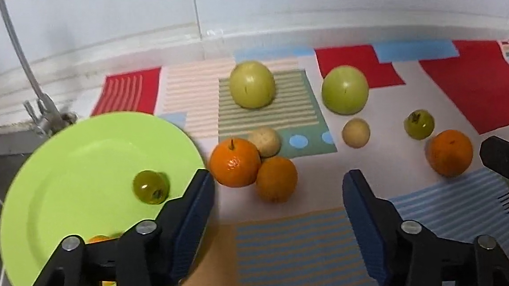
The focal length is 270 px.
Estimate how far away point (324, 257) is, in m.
0.165
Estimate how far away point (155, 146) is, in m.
0.231
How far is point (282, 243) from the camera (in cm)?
17.5
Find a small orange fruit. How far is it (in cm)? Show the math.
Pixel: (235, 160)
Endpoints: (227, 186), (242, 138)
Span in the image = sqrt((242 - 227)**2 + (186 - 138)**2) = 50 px
Real span ~ 3.9 cm
Depth = focal length * real span / span in the image = 270 * 3.9 / 50 = 21.1 cm
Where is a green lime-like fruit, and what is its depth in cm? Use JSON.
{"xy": [420, 122], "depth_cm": 23.5}
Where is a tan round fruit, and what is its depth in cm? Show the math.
Pixel: (356, 130)
Endpoints: (349, 146), (363, 119)
Span in the image = sqrt((363 - 349)**2 + (146 - 119)**2) = 30 px
Real span ~ 2.7 cm
Depth = focal length * real span / span in the image = 270 * 2.7 / 30 = 24.3 cm
